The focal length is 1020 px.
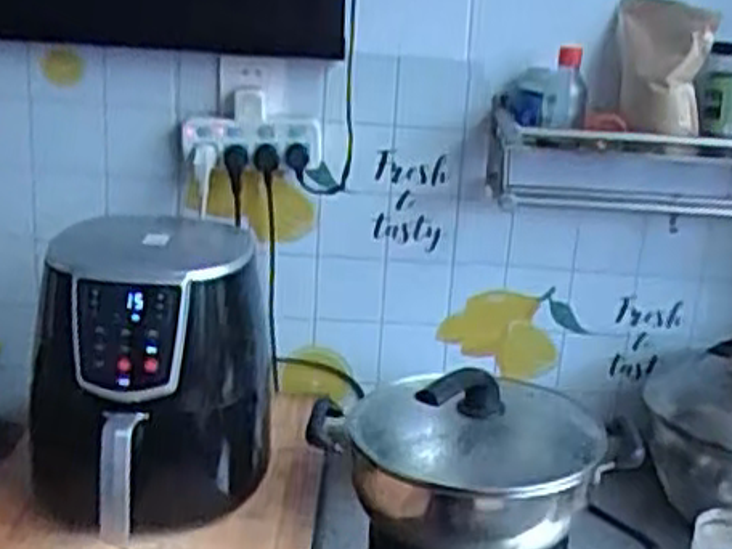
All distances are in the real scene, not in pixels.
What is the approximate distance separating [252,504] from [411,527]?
0.657 ft

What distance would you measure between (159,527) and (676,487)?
28.60 inches

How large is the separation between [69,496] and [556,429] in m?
0.590

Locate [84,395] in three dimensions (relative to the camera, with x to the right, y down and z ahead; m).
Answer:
(-0.311, 0.134, 1.173)

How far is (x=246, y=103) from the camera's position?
57.42 inches

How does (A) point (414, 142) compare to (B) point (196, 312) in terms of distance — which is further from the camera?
(A) point (414, 142)

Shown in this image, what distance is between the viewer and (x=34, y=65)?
1452 millimetres

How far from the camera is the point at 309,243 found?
1.557 m

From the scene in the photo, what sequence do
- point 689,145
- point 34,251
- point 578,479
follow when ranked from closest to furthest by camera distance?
point 578,479
point 689,145
point 34,251

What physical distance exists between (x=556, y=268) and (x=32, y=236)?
0.759 meters

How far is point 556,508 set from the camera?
3.833 feet

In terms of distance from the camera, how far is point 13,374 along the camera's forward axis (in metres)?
1.553

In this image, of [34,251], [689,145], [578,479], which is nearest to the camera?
[578,479]

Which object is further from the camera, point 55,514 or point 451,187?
point 451,187

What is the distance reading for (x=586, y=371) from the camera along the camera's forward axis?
1.559 metres

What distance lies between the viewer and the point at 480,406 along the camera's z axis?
1219 mm

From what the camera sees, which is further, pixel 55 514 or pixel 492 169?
pixel 492 169

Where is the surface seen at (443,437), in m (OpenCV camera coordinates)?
(0.096, 0.201, 1.261)

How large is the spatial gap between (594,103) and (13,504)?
3.086 ft

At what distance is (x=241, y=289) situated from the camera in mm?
1216

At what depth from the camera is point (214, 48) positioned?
4.958 ft

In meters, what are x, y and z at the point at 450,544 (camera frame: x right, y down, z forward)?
(0.095, 0.305, 1.154)

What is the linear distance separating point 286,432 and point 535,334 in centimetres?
40.5
